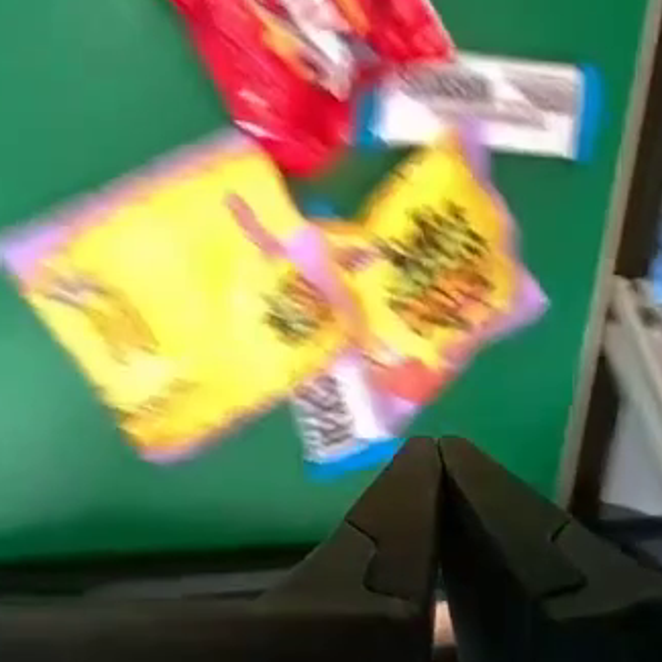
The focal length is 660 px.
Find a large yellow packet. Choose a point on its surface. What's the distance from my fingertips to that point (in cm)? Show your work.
Where the fingertips would meet: pixel (442, 469), depth ~ 11.0 cm
Large yellow packet: pixel (170, 273), depth ~ 20.0 cm
Forward = object depth - fingertip depth = 20.0 - 11.0 = 9.0 cm
Right of the fingertips ~ -7.4 cm
Down from the fingertips ~ -4.3 cm
Straight-line distance = sqrt(forward**2 + right**2 + down**2) = sqrt(9.0**2 + (-7.4)**2 + (-4.3)**2) = 12.4 cm
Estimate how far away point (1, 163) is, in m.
0.182
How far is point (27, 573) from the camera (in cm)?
21.0
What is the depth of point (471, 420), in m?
0.256
